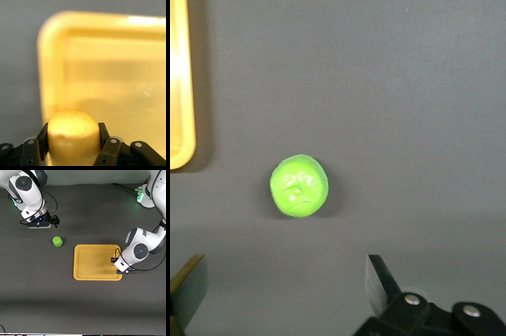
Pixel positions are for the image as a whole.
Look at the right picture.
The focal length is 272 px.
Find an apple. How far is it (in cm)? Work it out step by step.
Position in the image: (299, 186)
Opposite edges: (273, 197), (326, 175)
Apparent size = sqrt((326 - 273)^2 + (197 - 175)^2) = 57 px
Physical size: about 7.0 cm
Distance from the camera = focal length * physical size / apparent size = 272 * 7.0 / 57 = 33.4 cm
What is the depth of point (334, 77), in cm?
35.3
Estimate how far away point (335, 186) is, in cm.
37.2
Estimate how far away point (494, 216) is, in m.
0.37
